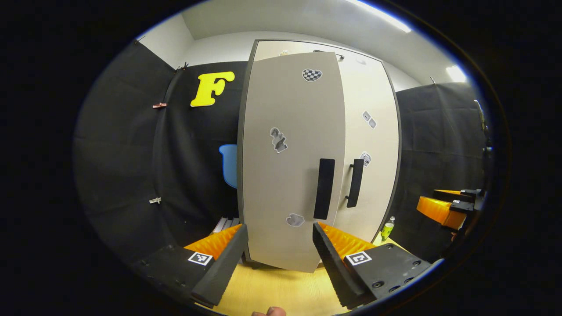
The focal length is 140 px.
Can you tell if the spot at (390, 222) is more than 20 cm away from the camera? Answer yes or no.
Yes.
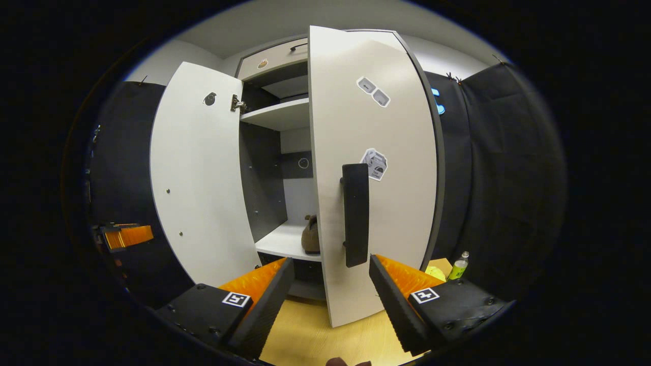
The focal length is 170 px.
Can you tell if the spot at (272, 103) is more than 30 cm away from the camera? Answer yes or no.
Yes.
